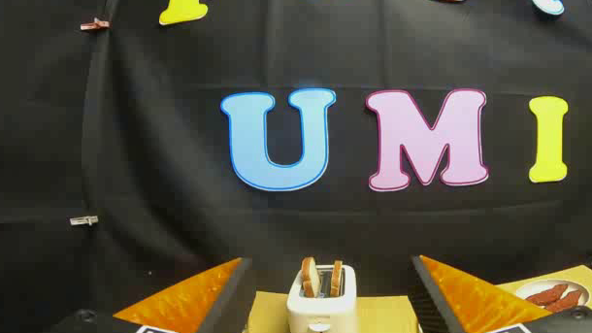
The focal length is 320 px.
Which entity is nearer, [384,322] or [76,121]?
[384,322]

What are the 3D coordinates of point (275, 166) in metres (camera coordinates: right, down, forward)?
(-0.057, 0.001, 0.865)

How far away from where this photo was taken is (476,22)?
31.28 inches

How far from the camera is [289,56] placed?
2.808 ft

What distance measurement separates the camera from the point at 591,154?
2.511 ft

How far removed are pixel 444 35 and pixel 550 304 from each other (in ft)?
3.031

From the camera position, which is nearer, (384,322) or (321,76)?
(384,322)

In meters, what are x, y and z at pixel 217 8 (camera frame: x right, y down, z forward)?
(-0.268, -0.563, 0.876)

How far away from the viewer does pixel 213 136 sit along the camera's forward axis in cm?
88.0

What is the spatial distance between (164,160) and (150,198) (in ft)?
0.467

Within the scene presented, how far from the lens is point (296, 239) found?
2.844 feet

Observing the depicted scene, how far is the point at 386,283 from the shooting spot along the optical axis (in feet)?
2.786

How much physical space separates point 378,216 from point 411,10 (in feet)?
2.360

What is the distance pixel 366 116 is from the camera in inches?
32.99

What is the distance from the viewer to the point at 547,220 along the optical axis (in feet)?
2.600

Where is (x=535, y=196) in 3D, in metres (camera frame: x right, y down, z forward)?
(0.741, 0.132, 0.794)

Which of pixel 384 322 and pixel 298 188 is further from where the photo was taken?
pixel 298 188

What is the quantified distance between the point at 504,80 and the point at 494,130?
192mm

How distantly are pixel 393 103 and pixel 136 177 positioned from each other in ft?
2.648

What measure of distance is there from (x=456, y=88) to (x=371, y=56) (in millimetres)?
274

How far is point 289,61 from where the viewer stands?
2.809 feet
